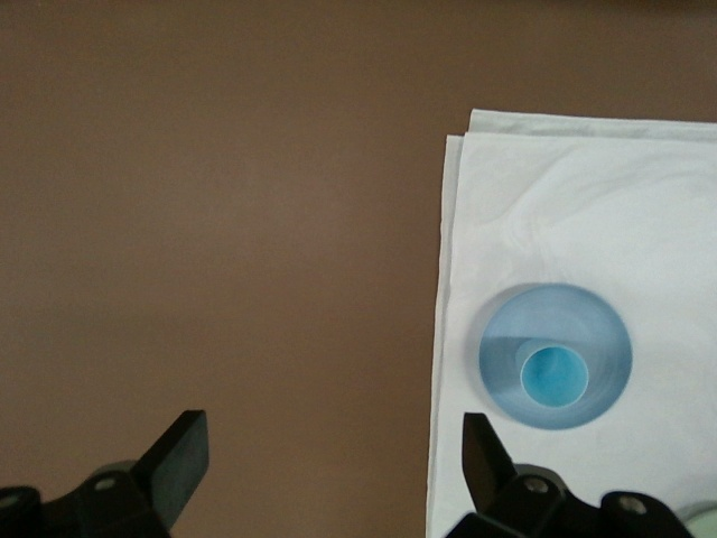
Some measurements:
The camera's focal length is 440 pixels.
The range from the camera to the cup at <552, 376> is 564 mm.
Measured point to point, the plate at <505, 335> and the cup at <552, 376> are 77 mm apart.
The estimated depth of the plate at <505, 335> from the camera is 591 mm.
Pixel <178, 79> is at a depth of 623 mm.
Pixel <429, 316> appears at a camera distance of 606 mm.
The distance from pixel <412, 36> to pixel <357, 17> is 81 mm.
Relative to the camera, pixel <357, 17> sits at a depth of 593 mm.
